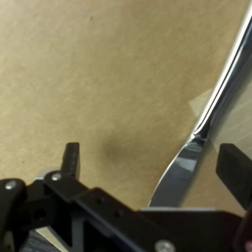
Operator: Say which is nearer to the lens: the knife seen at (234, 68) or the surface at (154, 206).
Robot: the knife seen at (234, 68)
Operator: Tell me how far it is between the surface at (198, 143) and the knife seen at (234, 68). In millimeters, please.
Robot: It's about 52 mm.
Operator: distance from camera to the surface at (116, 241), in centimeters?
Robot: 7.7 cm or so.
